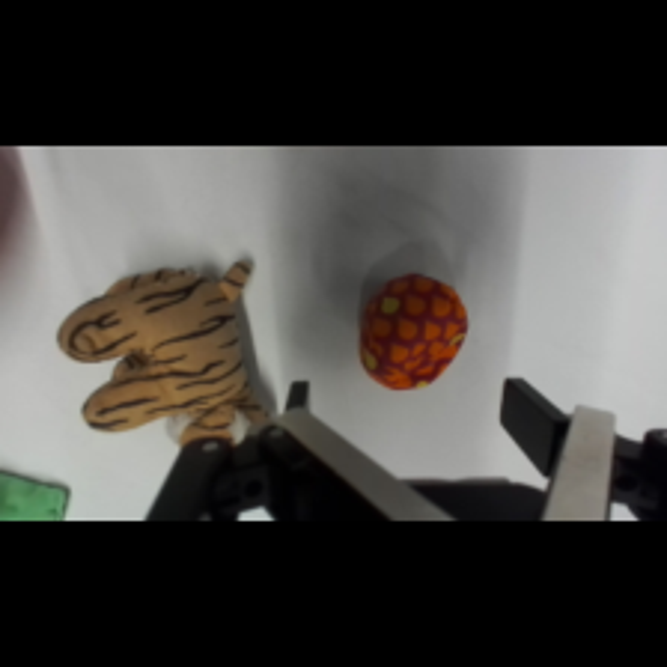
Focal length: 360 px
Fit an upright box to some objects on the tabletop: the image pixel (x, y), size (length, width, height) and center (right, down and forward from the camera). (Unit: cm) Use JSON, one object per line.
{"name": "tiger plush toy", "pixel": [174, 334], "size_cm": [9.4, 7.6, 7.5], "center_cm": [-8.5, 1.4, 20.4]}

